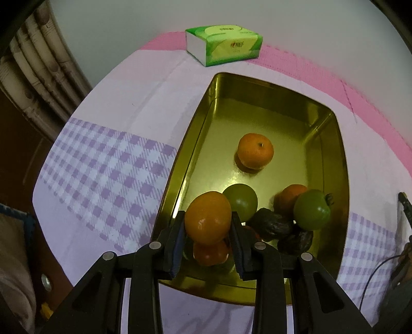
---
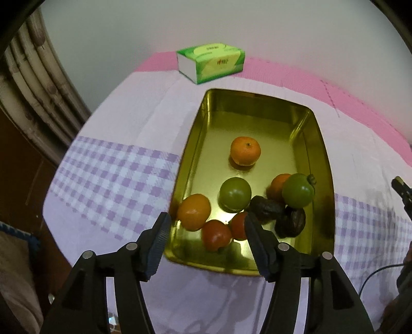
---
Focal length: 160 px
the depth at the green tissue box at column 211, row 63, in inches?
10.5 inches
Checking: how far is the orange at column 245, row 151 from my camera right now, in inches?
7.3 inches
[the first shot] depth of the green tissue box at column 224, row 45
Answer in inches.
8.4 inches
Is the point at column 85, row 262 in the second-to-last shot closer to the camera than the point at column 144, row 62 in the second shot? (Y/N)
Y
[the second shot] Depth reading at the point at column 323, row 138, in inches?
9.1 inches
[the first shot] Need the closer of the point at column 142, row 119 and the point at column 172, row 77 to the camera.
the point at column 142, row 119
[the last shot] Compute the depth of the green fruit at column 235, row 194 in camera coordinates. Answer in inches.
6.4 inches
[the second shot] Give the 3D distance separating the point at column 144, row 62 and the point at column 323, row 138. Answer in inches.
20.9 inches
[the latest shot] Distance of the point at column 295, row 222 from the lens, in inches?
5.7 inches
